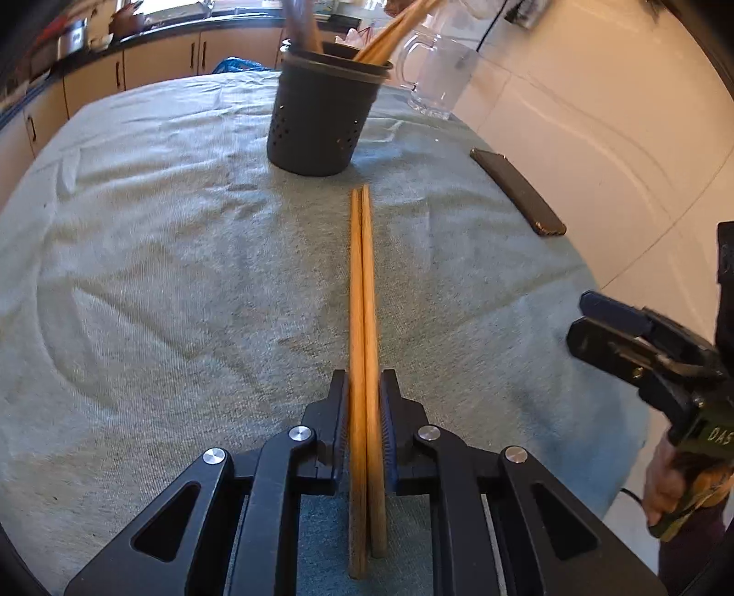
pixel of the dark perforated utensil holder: [324, 119]
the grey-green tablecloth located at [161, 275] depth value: 12.7 cm
